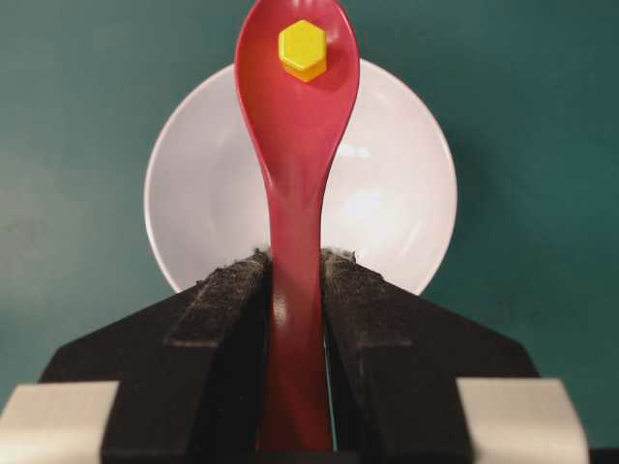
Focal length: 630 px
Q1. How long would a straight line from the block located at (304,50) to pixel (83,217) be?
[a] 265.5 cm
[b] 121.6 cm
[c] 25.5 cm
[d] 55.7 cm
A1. [c]

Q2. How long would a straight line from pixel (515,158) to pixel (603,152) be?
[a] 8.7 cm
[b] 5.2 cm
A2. [b]

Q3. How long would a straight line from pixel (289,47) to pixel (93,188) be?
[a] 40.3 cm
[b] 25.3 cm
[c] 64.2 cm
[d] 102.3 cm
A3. [b]

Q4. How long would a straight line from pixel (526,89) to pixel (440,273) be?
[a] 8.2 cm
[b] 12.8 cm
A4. [b]

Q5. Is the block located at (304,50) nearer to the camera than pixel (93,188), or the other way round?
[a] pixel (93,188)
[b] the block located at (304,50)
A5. [b]

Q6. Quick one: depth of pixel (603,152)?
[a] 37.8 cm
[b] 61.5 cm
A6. [a]

